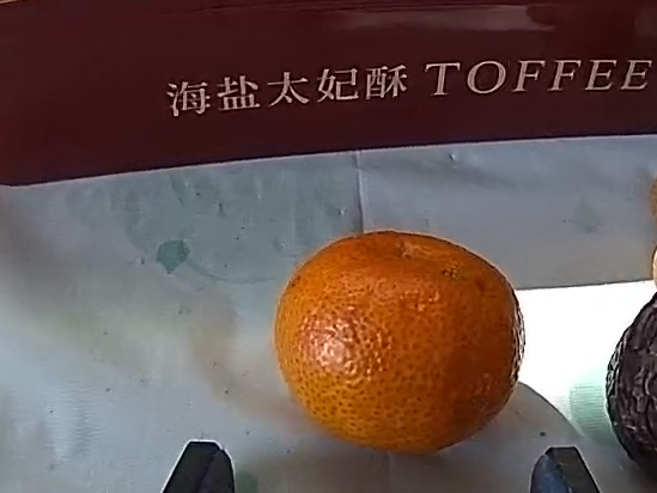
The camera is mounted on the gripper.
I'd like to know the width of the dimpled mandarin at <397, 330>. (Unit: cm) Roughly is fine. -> approx. 4 cm
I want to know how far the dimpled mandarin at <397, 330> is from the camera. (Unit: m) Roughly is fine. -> approx. 0.11 m
